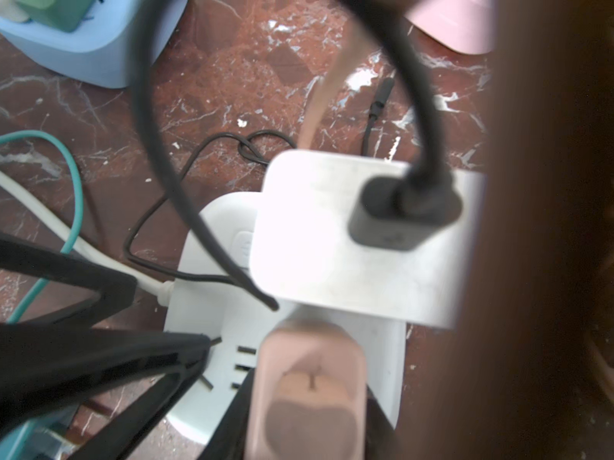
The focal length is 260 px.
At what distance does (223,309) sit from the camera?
0.349 feet

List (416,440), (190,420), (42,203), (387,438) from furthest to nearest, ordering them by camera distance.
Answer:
(42,203) > (416,440) > (190,420) > (387,438)

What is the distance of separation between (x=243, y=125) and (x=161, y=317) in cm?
11.3

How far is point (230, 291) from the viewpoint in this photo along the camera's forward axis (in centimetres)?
10.8

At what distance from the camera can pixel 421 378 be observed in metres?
0.127

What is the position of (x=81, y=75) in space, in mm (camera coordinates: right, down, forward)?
(-138, -89, 156)

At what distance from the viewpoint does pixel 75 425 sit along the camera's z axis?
0.409ft

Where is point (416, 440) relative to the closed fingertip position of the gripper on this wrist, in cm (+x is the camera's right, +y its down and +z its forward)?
(5.5, 4.1, 2.8)

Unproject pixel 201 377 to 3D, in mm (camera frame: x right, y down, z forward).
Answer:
(-42, 54, 101)

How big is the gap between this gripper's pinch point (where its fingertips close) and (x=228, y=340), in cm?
3.1

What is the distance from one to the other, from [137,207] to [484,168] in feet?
0.662

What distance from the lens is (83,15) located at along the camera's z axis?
0.141 meters

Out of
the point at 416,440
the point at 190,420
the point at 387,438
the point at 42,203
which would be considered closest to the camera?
the point at 387,438

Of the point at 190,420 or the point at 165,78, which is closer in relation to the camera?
the point at 190,420

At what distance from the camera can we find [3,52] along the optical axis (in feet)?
0.581

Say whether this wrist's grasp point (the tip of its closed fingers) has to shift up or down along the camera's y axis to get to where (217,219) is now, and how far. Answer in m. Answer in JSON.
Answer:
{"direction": "up", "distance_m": 0.055}

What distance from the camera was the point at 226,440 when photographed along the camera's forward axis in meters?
0.061

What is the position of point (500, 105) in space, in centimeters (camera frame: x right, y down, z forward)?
(11.6, -7.0, 15.9)

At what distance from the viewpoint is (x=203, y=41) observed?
175mm

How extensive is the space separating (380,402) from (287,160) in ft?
0.301

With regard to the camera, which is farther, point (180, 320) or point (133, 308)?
point (133, 308)

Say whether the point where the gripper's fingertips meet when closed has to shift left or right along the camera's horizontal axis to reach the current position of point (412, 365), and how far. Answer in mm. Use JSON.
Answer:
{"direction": "right", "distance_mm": 55}

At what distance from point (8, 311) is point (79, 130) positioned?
10.6cm

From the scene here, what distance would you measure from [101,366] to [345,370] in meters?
0.056

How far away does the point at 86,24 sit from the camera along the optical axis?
14.1 centimetres

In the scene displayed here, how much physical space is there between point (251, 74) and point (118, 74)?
8.0 cm

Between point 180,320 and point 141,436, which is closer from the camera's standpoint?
point 141,436
